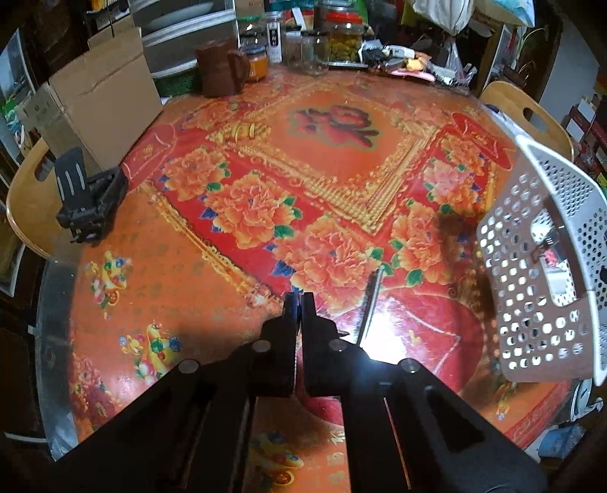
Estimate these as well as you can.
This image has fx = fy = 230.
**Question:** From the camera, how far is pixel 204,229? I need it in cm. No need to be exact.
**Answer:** 23 cm

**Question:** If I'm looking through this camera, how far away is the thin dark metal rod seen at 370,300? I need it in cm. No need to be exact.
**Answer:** 19 cm

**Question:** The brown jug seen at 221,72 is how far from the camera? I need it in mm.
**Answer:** 345 mm

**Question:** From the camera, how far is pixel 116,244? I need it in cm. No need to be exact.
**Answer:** 22 cm

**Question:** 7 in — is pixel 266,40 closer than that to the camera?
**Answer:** no

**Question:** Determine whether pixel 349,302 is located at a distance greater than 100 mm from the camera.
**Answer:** yes

